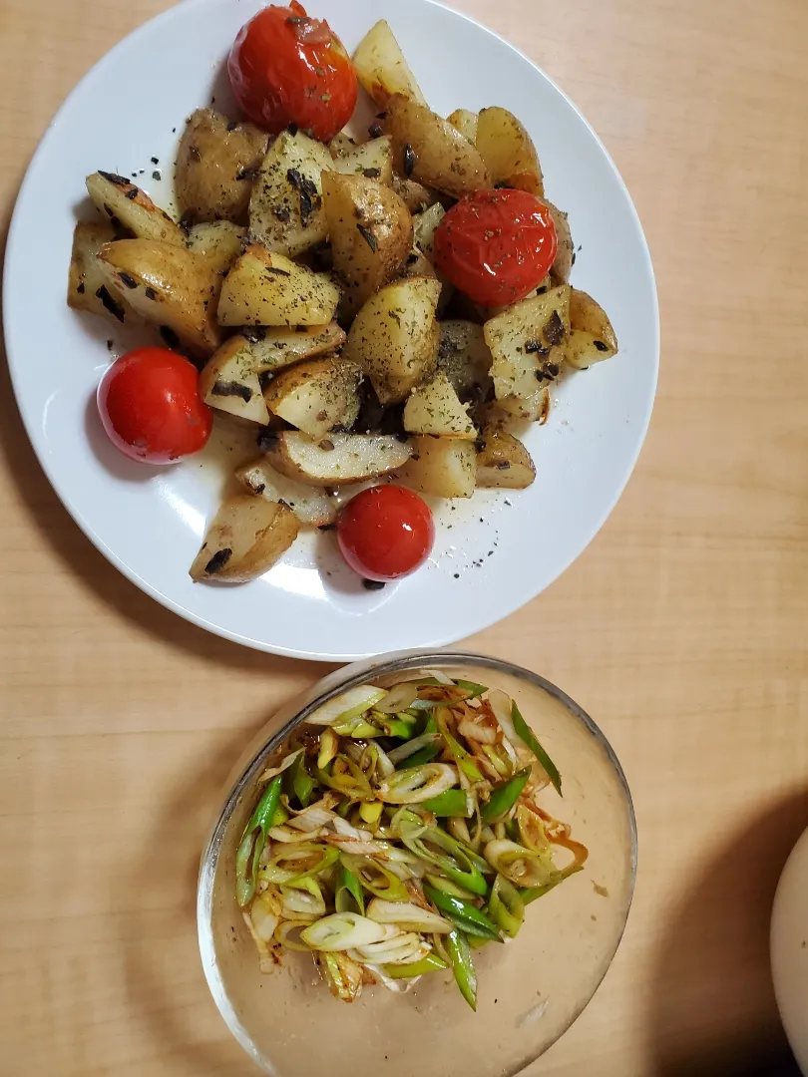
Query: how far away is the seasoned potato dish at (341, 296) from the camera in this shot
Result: Approx. 41.9 cm
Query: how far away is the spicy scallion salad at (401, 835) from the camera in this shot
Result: Approx. 38.8 cm
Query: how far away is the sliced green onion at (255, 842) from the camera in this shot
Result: Approx. 38.0 cm
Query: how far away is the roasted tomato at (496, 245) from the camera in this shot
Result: Approx. 40.8 cm
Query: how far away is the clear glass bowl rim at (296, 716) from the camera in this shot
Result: Approx. 36.3 cm
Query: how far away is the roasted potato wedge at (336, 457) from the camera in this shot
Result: Approx. 41.3 cm
